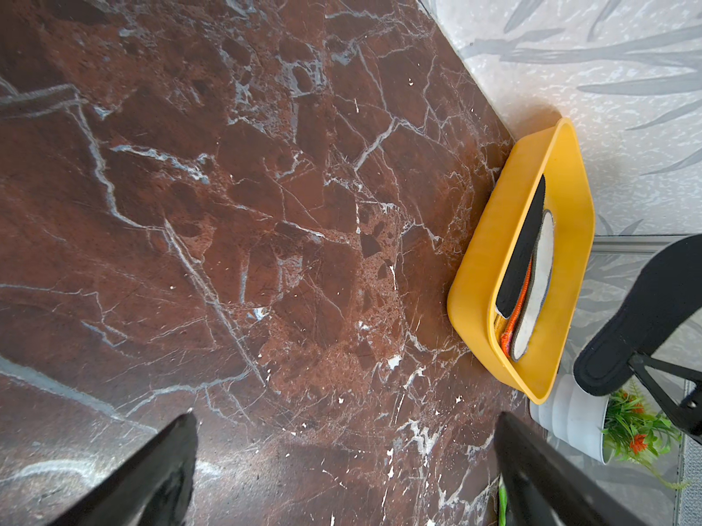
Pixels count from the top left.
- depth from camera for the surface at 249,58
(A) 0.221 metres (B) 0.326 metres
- A
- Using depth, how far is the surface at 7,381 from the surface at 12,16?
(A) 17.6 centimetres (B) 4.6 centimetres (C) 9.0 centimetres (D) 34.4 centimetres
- A
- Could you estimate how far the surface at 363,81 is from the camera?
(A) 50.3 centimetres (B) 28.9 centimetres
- B
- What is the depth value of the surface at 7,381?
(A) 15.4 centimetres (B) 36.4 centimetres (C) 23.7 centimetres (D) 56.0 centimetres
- A
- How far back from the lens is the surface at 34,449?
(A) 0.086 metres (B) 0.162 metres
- B
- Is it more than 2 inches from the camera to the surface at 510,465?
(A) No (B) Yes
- B
